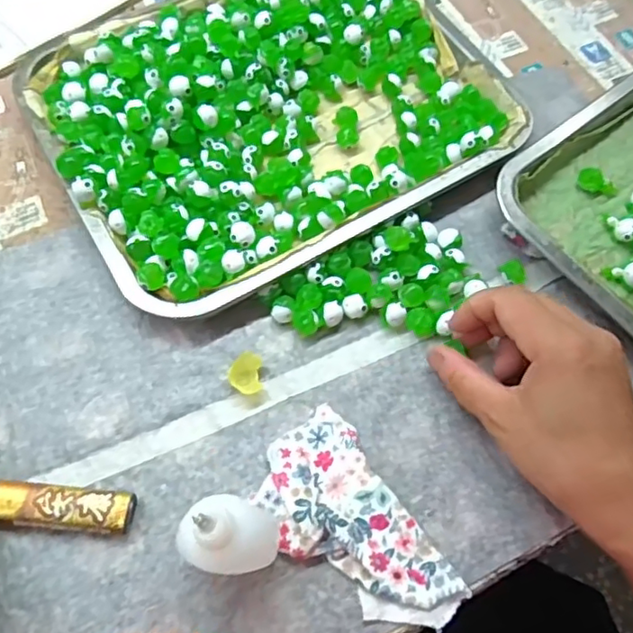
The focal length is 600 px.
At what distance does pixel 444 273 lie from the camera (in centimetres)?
36.5

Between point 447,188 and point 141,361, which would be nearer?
point 141,361

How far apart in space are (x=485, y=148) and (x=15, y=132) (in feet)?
1.044

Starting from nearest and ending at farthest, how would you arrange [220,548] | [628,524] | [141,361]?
[220,548], [628,524], [141,361]

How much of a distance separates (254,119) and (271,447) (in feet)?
0.728

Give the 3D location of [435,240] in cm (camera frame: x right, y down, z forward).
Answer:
(7.5, -4.8, 37.7)

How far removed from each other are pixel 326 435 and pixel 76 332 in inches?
6.09

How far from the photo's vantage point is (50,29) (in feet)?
1.435

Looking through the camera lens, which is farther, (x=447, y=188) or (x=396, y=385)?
(x=447, y=188)

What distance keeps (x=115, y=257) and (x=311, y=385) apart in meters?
0.135

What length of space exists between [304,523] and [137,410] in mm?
109

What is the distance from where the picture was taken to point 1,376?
339 mm

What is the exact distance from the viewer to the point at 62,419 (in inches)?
13.03

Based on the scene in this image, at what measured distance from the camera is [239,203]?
1.226 ft

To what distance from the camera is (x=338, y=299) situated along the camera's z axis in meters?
0.356

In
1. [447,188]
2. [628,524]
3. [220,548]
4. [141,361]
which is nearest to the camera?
[220,548]

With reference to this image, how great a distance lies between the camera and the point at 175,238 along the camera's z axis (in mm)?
352

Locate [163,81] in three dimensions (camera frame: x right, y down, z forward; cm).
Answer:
(-9.9, -15.2, 38.5)

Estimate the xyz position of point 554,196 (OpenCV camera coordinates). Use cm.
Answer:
(16.0, -8.1, 39.7)

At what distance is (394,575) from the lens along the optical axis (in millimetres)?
300

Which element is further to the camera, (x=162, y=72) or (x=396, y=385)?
(x=162, y=72)

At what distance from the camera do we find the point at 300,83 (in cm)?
42.4

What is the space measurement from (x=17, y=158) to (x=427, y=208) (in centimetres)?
27.3
